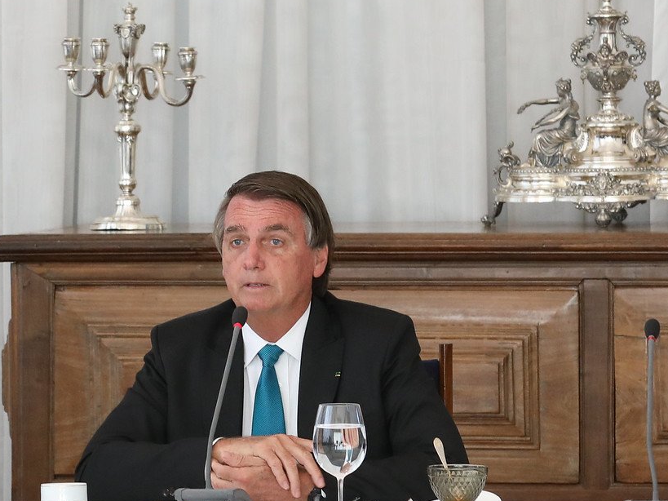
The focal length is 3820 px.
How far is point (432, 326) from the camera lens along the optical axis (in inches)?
332

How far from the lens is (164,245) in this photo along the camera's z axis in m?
8.38

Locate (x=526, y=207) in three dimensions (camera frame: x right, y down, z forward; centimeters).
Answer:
(51, -11, 1022)

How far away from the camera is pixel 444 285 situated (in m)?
8.41

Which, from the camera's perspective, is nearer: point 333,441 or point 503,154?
point 333,441

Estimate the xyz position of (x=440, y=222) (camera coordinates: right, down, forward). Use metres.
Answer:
(0.28, -0.07, 10.00)

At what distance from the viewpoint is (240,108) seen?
10.3 meters

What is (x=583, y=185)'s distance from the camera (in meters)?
9.09

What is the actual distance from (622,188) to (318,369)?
267 centimetres

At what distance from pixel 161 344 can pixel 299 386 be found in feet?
0.97

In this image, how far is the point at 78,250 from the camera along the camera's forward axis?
8.43 meters

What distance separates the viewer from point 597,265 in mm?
8310

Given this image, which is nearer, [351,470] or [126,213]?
[351,470]

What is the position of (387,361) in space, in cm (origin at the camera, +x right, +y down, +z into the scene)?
(9, 19, 653)

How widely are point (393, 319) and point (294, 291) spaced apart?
227 mm

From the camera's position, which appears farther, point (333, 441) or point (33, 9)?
point (33, 9)

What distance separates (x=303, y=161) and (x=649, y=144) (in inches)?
51.6

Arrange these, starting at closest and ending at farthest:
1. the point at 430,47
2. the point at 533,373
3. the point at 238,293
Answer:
1. the point at 238,293
2. the point at 533,373
3. the point at 430,47

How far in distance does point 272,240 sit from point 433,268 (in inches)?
77.3

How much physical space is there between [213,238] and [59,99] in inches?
98.3

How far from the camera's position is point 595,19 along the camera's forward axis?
931cm

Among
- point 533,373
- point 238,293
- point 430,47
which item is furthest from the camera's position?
point 430,47

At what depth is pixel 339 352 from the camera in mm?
6515
